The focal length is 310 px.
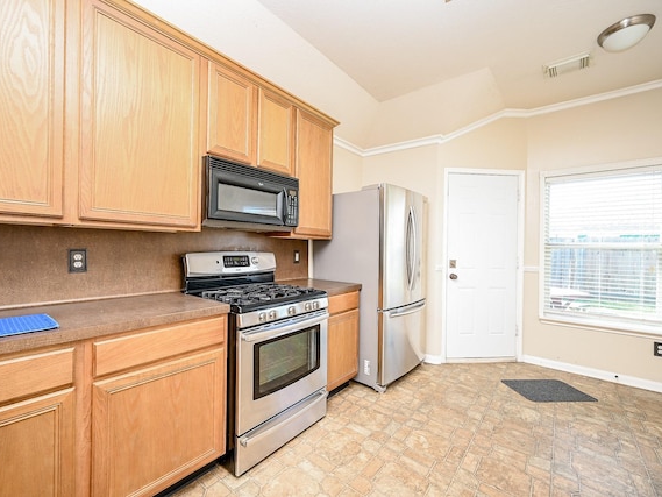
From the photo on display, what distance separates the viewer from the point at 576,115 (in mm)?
3255

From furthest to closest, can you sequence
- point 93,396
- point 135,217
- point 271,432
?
1. point 271,432
2. point 135,217
3. point 93,396

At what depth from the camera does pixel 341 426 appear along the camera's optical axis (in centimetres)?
213

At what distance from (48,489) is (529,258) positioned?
4061 millimetres

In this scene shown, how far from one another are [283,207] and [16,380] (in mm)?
1631

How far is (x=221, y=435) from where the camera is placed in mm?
1619

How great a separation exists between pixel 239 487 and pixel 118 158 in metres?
1.75

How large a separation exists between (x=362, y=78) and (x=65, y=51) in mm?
2278

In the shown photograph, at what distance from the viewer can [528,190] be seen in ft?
11.3

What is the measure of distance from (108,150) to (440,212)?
2.99 meters

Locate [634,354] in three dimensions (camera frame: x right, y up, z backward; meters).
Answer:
(2.80, -0.98, -2.94)

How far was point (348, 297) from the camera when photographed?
8.53 ft

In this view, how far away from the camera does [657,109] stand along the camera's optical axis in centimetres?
291

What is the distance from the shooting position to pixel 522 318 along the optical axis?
3475 mm

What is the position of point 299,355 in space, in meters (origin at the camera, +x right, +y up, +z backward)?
(-0.21, -0.71, -2.02)

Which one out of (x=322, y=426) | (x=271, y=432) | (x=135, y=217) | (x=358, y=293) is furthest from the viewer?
(x=358, y=293)

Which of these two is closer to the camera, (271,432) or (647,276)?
(271,432)

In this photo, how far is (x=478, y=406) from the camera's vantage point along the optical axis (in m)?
2.46

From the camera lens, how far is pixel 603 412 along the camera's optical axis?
2436 millimetres

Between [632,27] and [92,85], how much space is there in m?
3.33

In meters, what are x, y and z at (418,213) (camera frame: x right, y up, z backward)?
(0.86, 0.35, -3.06)

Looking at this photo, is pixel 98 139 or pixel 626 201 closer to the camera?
pixel 98 139

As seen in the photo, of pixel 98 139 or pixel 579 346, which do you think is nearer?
pixel 98 139
